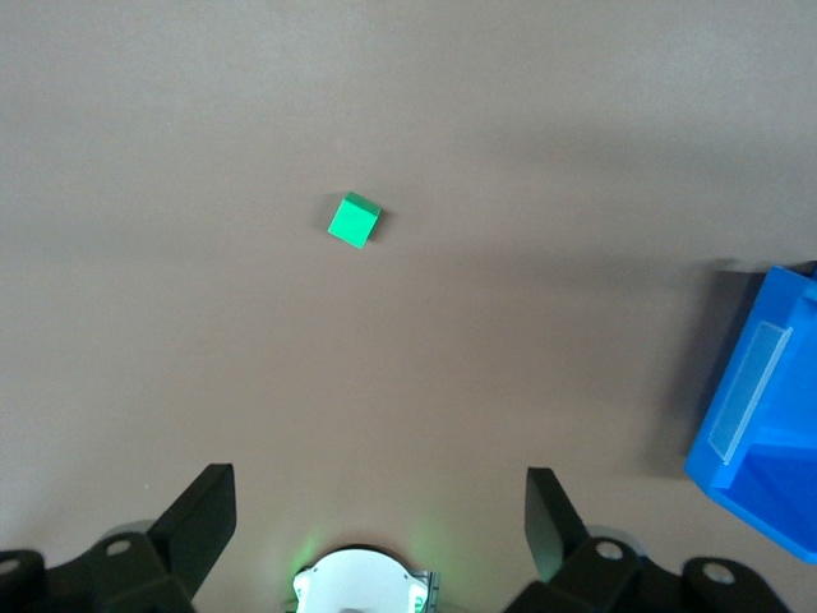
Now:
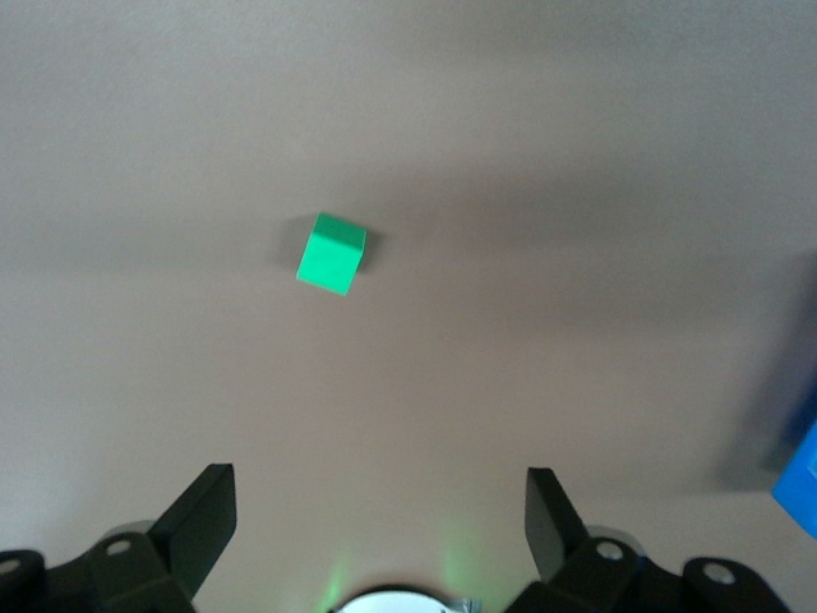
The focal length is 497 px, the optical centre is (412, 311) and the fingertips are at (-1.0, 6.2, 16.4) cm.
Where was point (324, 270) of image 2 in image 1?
[348, 227]
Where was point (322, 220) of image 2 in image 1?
[351, 194]
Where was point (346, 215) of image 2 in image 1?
[368, 196]
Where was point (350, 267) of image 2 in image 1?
[367, 227]
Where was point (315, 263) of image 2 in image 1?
[343, 221]
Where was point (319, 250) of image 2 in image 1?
[347, 213]
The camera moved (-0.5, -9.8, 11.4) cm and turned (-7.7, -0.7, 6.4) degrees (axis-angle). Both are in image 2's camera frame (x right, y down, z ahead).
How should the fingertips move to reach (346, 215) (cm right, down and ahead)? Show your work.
In image 1: (368, 196)
Lens distortion: small
Without the rotation = (368, 196) rotated by (7.7, 0.7, -6.4) degrees = (356, 129)
Parallax in y = 129 - 215 = -86 px
Pixels from centre = 129 - 311 = -182 px
Depth = (focal length * move down - pixels from centre * move ahead) / parallax = (497 * (-9.8) - (-182) * 11.4) / (-86) = (-4870.6 - (-2074.8)) / (-86) = -2795.8 / (-86) = 32.5 cm
Right of the camera = (x - centre x) * depth / focal length = (346 - 412) * 32.5 / 497 = -4.3 cm
Down from the camera = (y - centre y) * depth / focal length = (215 - 311) * 32.5 / 497 = -6.3 cm
From the fingertips = (right, down, depth) - fingertips = (-4.3, -6.3, 32.5) - (-1.0, 6.2, 16.4) = (-3.3, -12.5, 16.1) cm
Would the fingertips close on that exact spot? no
